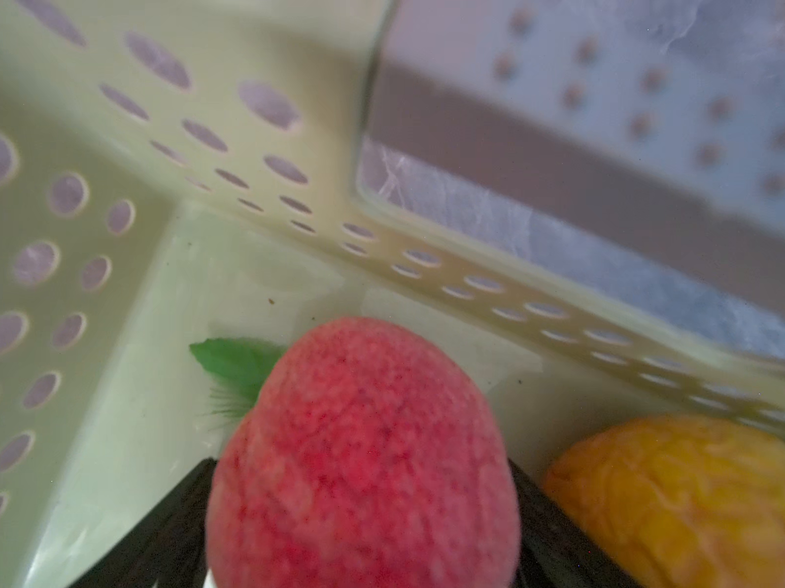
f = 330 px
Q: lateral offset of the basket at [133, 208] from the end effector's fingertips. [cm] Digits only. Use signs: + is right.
-5.9
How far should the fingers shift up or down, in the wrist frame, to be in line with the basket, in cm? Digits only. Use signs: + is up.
6.7
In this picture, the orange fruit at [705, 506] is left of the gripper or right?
right
